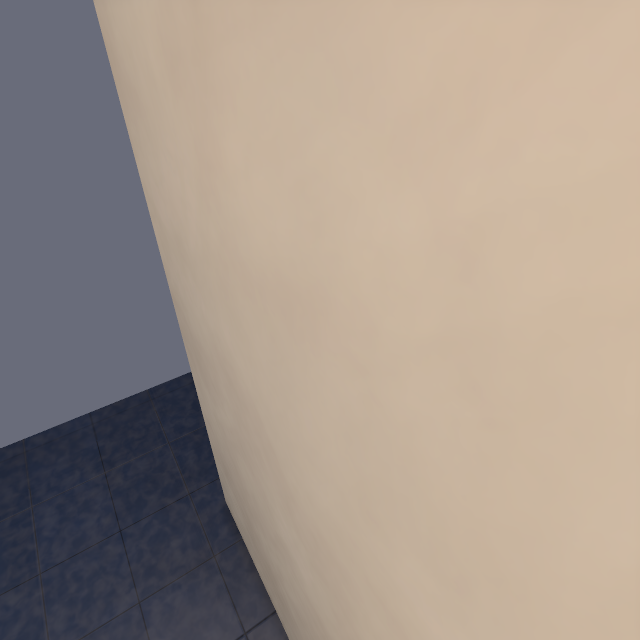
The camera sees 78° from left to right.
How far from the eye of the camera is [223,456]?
3.735 ft

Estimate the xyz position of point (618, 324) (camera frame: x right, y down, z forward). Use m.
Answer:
(0.085, 0.001, 0.113)

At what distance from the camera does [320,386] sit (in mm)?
321

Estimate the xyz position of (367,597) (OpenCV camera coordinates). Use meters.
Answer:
(0.049, 0.287, 0.410)

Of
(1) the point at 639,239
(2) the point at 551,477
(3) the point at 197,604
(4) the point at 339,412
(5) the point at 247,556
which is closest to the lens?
(1) the point at 639,239

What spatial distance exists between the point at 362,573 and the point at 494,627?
200mm

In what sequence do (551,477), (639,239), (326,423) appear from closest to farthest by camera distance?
1. (639,239)
2. (551,477)
3. (326,423)

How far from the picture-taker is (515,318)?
5.56 inches

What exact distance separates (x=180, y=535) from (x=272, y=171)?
1.707 metres

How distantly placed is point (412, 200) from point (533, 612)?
7.90 inches

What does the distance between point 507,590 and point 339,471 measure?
0.170 metres

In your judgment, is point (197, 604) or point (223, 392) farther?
point (197, 604)

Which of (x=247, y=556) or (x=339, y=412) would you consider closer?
(x=339, y=412)

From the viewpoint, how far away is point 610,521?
0.137 meters

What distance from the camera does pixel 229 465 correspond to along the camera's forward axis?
108.6 centimetres

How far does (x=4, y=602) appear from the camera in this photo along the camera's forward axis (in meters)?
1.391

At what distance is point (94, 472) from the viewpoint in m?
1.743

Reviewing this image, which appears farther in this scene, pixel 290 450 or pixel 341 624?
pixel 341 624

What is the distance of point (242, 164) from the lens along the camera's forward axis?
0.302m

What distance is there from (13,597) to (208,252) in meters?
1.697

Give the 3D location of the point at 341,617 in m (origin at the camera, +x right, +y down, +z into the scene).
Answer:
(0.030, 0.410, 0.547)

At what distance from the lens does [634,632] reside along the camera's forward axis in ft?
0.472

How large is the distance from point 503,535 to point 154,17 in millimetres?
474
